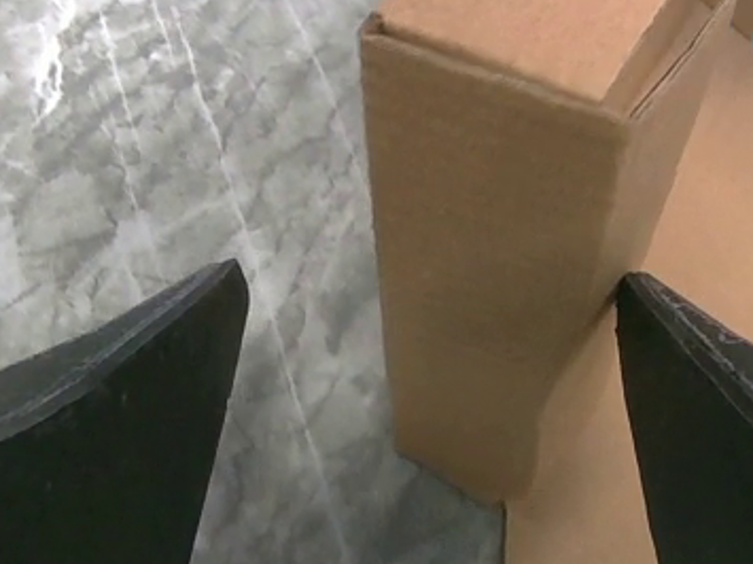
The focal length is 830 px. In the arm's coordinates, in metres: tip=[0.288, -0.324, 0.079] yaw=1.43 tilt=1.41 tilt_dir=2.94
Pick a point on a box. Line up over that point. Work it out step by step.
Box: pixel (578, 115)
Where the gripper would land: (426, 288)
Gap right in the image ≈ -0.003 m
Gap up in the image ≈ -0.006 m, after correcting for the viewing angle (in raw pixels, the point is above the landing spot)
Image right, in the arm's axes = (cos(yaw), sin(yaw)) = (cos(1.43), sin(1.43)) = (0.140, 0.990)
Image up, in the arm's axes = (-sin(yaw), cos(yaw)) = (-0.990, 0.140)
Move = gap right × image right + gap up × image up = -0.003 × (0.140, 0.990) + (-0.006) × (-0.990, 0.140) = (0.006, -0.004) m
Target = tip + move = (0.288, -0.324) + (0.006, -0.004) = (0.294, -0.328) m
Distance to move = √(0.006² + (-0.004)²) = 0.007 m
Lined up to begin with (within 0.02 m)? 0.007 < 0.02, so yes
